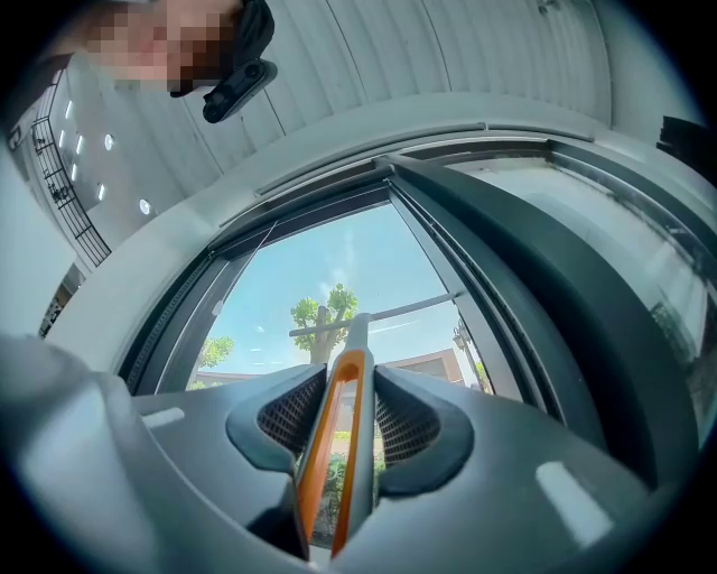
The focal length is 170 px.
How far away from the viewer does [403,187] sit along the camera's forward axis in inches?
14.15

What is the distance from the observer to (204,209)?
0.644 m

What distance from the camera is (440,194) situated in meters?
0.247

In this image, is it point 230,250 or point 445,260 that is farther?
point 230,250

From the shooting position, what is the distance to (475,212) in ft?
0.566

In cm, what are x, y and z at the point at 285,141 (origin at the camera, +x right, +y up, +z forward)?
(-52.5, 106.0, 100.1)

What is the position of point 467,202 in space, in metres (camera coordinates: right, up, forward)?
(0.149, 0.106, 0.186)

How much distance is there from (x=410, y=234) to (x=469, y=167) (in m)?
1.178

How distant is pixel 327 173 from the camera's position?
63.7 centimetres

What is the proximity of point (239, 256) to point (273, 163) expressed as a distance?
0.877m

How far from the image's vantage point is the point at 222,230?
0.731 meters

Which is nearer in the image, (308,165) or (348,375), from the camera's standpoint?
(348,375)

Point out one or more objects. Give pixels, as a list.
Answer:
- handle (341,419)
- blade (357,334)

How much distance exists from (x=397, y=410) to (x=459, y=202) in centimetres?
25.3

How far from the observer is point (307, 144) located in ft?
3.271

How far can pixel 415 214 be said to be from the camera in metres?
0.308

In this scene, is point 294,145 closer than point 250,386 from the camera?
No

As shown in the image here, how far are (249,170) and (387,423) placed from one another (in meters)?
1.559
